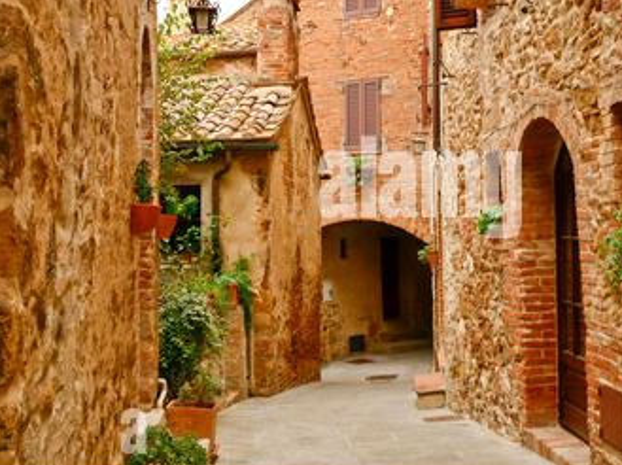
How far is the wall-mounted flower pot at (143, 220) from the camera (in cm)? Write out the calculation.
Edges: (144, 203), (144, 234)
Actual size ≈ 20.4 cm
Apparent size = 234 − 203 = 31 px
Focal length ≈ 780 px
Distance from the camera = focal length × actual size ÷ apparent size = 780 × 20.4 ÷ 31 = 513.3 cm
